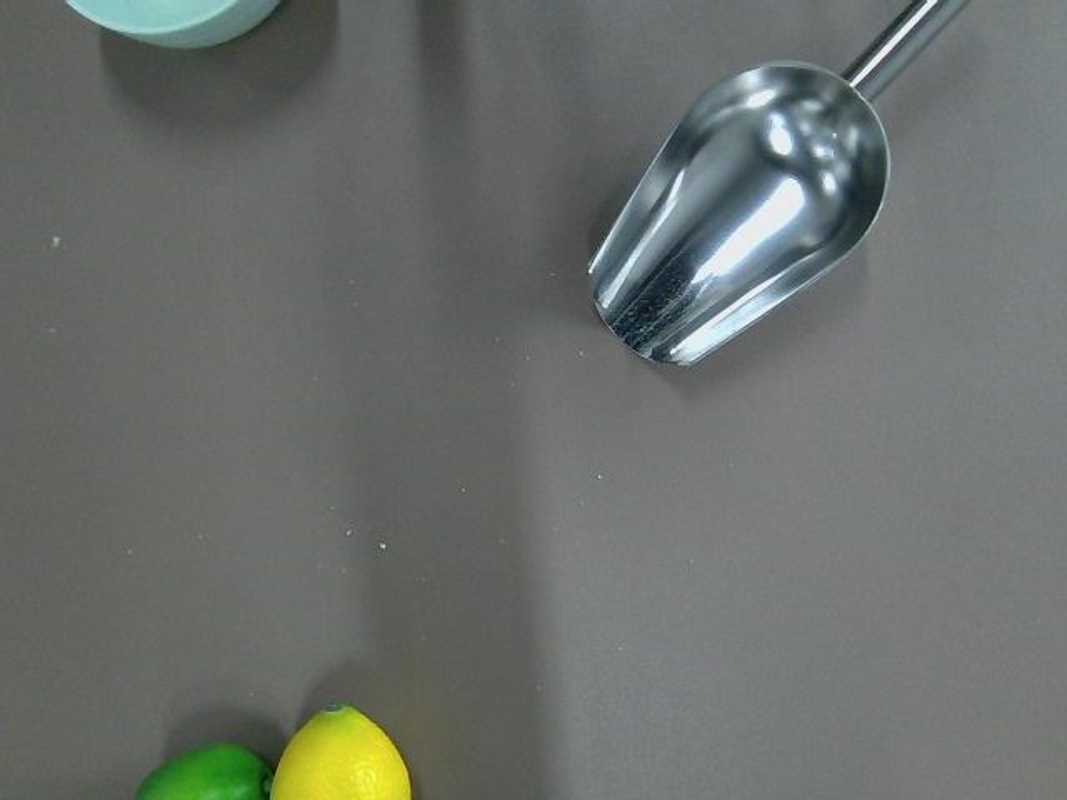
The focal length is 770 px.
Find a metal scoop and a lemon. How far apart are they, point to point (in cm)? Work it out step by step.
Metal scoop: pixel (764, 184), depth ≈ 35.8 cm
Lemon: pixel (339, 757), depth ≈ 35.6 cm
Gap across the image ≈ 33.0 cm
Depth gap = 35.8 − 35.6 = 0.2 cm
Distance = √(gap across the image² + depth gap²) = √(33.0² + 0.2²) = 33.0 cm
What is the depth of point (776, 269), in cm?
35.5
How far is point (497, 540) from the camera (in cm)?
39.5
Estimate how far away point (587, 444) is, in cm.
39.0
